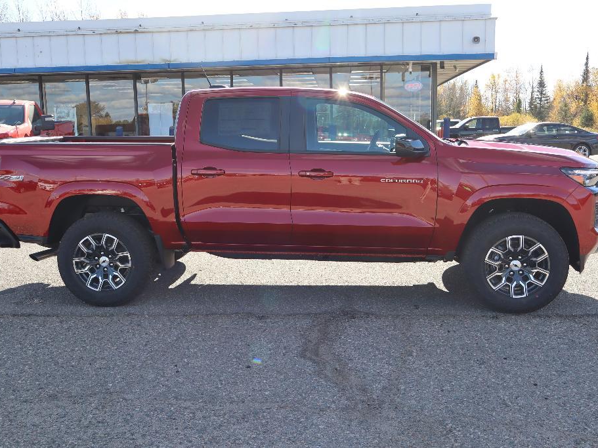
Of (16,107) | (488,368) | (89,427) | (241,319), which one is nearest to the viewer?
(89,427)

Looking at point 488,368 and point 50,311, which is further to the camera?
point 50,311

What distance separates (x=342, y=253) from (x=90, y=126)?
18110 mm

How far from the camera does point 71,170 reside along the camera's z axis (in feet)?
17.9

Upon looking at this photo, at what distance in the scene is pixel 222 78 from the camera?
20620mm

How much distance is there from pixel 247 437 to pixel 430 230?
276 cm

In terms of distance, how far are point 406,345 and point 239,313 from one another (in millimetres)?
1532

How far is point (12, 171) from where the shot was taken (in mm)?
5526

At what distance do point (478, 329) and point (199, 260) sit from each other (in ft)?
12.4

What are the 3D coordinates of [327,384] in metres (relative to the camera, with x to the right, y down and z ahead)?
(0.18, 1.01, 3.89)

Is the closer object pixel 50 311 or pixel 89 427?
pixel 89 427

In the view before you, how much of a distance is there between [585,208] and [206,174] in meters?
3.25

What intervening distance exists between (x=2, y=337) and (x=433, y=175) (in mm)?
3734

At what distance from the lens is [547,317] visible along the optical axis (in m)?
5.23

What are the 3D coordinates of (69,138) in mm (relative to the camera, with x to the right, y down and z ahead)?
(-2610, -980, 6932)

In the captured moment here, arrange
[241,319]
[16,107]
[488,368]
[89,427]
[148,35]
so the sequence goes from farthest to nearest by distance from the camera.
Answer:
[148,35], [16,107], [241,319], [488,368], [89,427]

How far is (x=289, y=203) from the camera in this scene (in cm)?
539

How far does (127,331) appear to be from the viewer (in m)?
4.90

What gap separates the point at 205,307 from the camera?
5553 mm

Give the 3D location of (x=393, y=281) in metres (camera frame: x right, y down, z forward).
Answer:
(0.99, 0.60, 6.42)

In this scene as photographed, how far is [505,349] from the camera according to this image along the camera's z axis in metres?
4.47

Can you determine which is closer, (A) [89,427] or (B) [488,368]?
(A) [89,427]

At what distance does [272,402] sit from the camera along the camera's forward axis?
3.64 m
